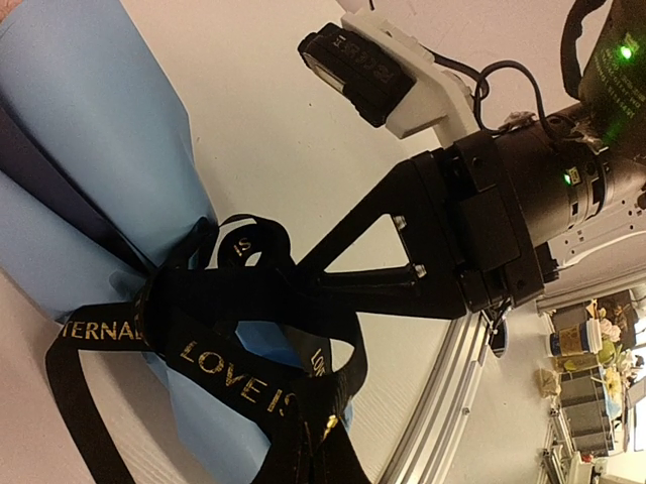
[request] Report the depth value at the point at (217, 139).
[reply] Roughly 30.6 cm.
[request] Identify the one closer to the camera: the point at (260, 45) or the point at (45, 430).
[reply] the point at (45, 430)
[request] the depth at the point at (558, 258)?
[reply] It's about 43.5 cm away.
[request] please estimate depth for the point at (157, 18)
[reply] That's 30.0 cm.
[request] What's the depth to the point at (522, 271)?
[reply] I'd estimate 10.8 cm.
